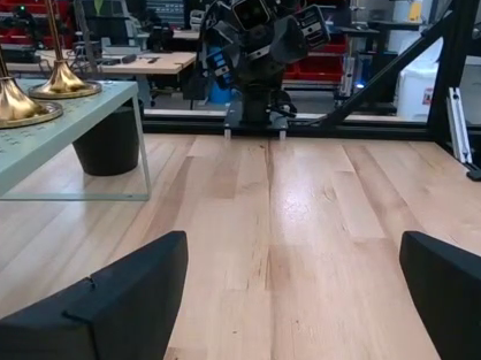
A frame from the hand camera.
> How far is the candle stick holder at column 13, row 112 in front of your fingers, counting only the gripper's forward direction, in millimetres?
Around 171 mm forward.
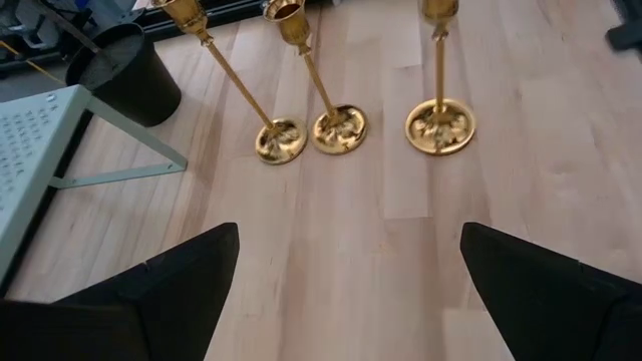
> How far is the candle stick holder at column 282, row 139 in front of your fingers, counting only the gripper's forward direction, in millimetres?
Around 273 mm forward.
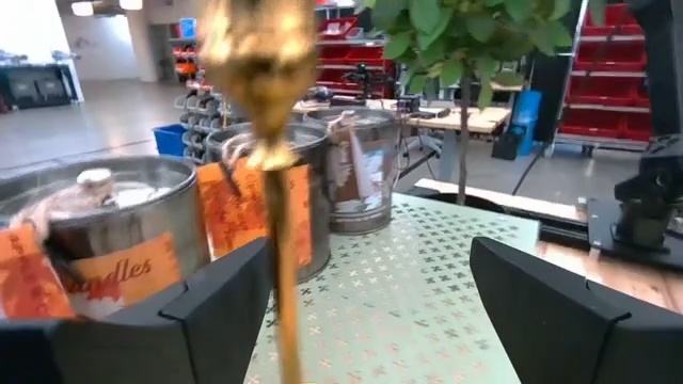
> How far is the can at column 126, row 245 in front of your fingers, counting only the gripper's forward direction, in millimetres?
Around 7 mm forward.
